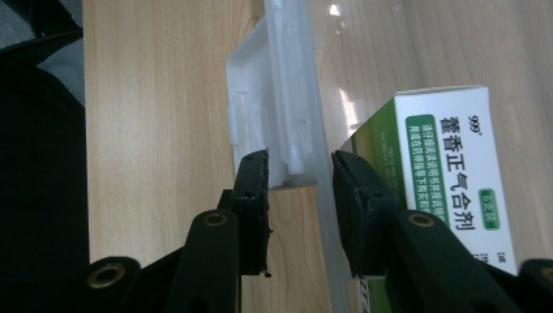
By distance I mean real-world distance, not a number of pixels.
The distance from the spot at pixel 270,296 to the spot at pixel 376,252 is 11.9cm.
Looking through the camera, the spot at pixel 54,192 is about 23.8cm away.
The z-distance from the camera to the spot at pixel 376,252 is 7.2cm.
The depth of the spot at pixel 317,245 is 17.3cm.
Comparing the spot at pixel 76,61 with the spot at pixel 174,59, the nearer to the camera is the spot at pixel 174,59.
